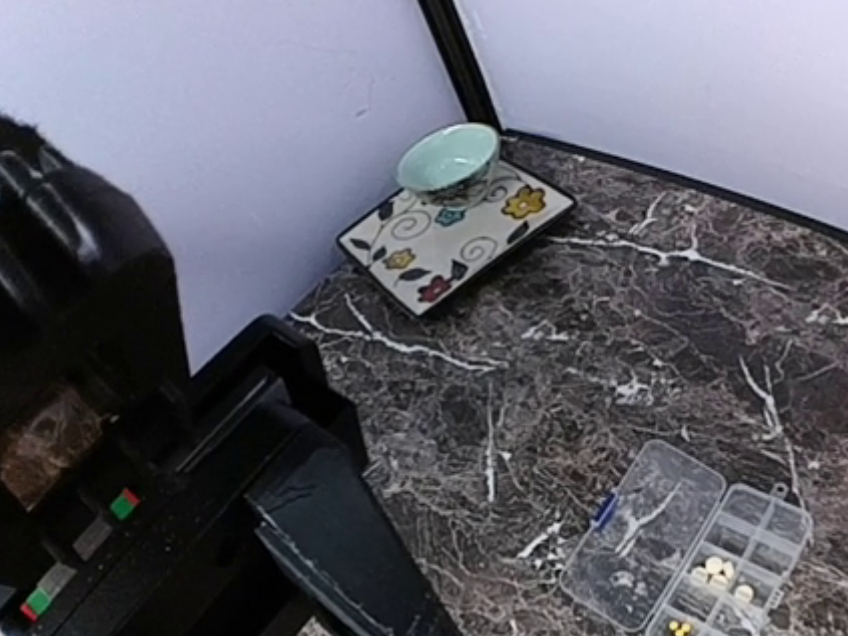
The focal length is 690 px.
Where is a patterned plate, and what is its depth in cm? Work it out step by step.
Pixel: (424, 249)
Opposite edges: (375, 279), (526, 171)
Apparent size = √((526 - 375)² + (279 - 171)²) = 186 px
True size ≈ 20.7 cm
Distance = focal length · true size / apparent size = 690 · 20.7 / 186 = 76.8 cm
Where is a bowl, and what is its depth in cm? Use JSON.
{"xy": [446, 169], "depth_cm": 72.5}
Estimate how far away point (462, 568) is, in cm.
50.1
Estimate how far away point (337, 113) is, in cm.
73.1
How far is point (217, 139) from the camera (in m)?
0.643
